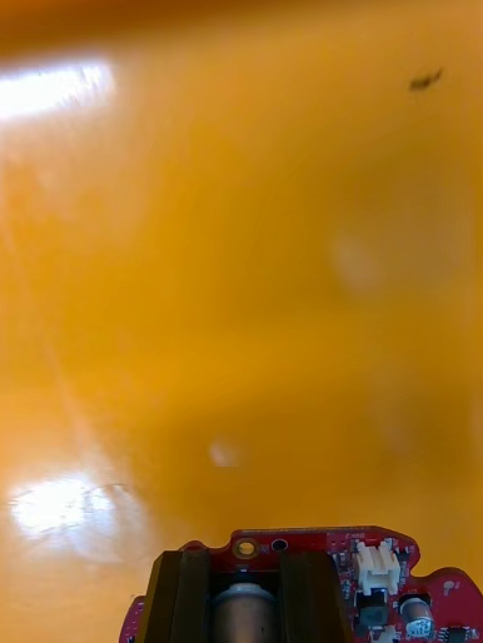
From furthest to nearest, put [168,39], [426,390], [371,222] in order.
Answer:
1. [426,390]
2. [371,222]
3. [168,39]

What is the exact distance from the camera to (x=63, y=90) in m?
0.10

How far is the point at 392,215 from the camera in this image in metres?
0.12

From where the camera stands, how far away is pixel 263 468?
0.15 meters

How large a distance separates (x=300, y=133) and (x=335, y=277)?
0.121 ft

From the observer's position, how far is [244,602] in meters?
0.09

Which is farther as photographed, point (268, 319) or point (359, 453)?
point (359, 453)

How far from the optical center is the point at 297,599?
8.6 centimetres

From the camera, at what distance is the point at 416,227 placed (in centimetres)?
12.7

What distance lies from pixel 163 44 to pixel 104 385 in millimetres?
83

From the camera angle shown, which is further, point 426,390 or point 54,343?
point 426,390

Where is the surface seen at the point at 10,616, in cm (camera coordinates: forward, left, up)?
(15.9, 7.6, -9.7)

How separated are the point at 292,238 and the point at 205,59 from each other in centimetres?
4.4

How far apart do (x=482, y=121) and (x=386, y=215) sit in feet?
0.10

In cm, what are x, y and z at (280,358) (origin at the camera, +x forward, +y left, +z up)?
(13.6, -1.1, -1.0)

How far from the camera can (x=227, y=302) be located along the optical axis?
128 mm

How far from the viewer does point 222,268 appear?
124 mm
